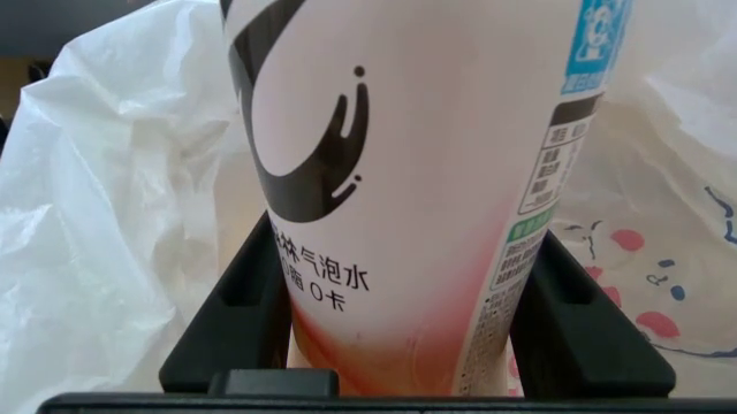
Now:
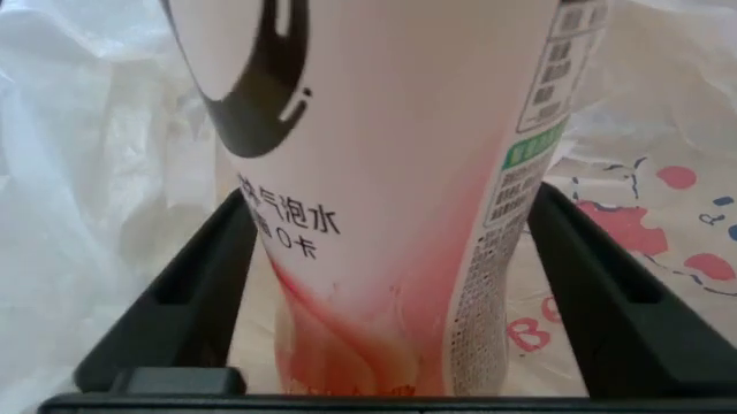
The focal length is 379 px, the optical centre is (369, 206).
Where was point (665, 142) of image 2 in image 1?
[615, 207]
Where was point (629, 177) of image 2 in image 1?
[586, 239]
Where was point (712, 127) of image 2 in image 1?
[653, 199]
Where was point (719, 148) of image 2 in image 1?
[660, 218]
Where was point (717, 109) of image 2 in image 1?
[655, 185]
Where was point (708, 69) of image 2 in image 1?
[644, 152]
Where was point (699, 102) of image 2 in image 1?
[640, 178]
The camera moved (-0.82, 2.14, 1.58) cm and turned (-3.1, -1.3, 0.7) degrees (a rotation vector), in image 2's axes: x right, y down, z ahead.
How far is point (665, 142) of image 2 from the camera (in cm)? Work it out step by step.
Match in image 1: (615, 207)
Lens distortion: small
Without the rotation = (615, 207) rotated by (3.1, 1.3, -0.7) degrees = (628, 183)
Parallax in y = 183 - 142 = 41 px
Pixels from centre = 183 - 206 = -23 px
Depth = (focal length * move down - pixels from centre * move ahead) / parallax = (379 * 2.14 - (-23) * 1.58) / 41 = (811.06 - (-36.34)) / 41 = 847.4 / 41 = 20.7 cm
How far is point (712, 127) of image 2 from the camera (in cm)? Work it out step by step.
Match in image 1: (653, 199)
Lens distortion: small
Without the rotation = (653, 199) rotated by (3.1, 1.3, -0.7) degrees = (667, 175)
Parallax in y = 175 - 127 = 48 px
Pixels from centre = 175 - 206 = -31 px
Depth = (focal length * move down - pixels from centre * move ahead) / parallax = (379 * 2.14 - (-31) * 1.58) / 48 = (811.06 - (-48.98)) / 48 = 860.04 / 48 = 17.9 cm
